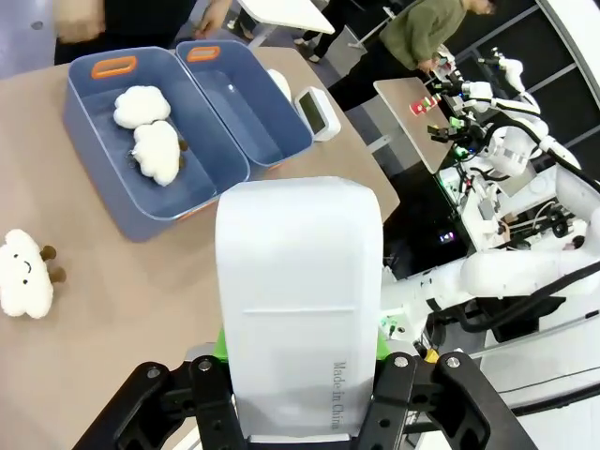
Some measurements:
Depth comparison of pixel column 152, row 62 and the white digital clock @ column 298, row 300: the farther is pixel column 152, row 62.
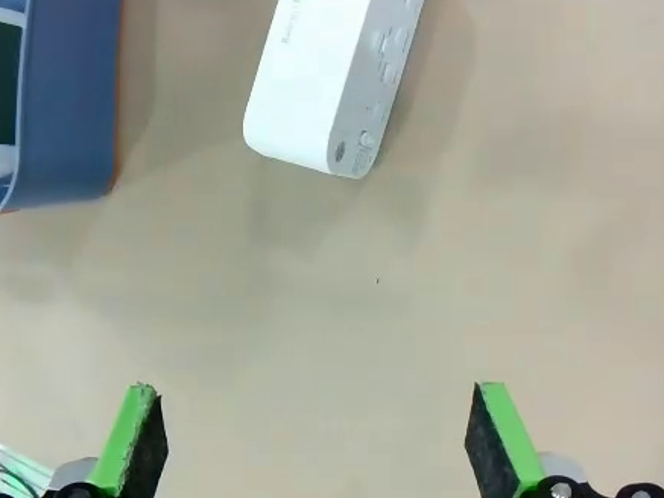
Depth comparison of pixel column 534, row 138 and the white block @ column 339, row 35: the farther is pixel column 534, row 138.
